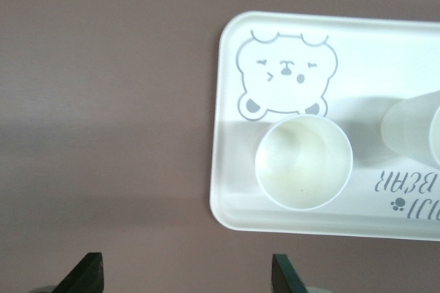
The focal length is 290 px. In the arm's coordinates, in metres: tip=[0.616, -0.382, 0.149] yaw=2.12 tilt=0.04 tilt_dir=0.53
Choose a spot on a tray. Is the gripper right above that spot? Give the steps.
Tray: at (381, 46)
Going straight down, the gripper lands at: (196, 200)
Error right in the image ≈ 0.191 m
Error up in the image ≈ 0.157 m
Image right, in the arm's axes = (cos(yaw), sin(yaw)) = (cos(2.12), sin(2.12)) = (-0.522, 0.853)
Image up, in the arm's axes = (-sin(yaw), cos(yaw)) = (-0.853, -0.522)
Move = error right × image right + error up × image up = 0.191 × (-0.522, 0.853) + 0.157 × (-0.853, -0.522) = (-0.234, 0.081) m
Goal = tip + move = (0.616, -0.382) + (-0.234, 0.081) = (0.382, -0.301) m
Distance to move = √((-0.234)² + 0.081²) = 0.248 m
Lined up (within 0.02 m)? 0.248 ≥ 0.02, so no
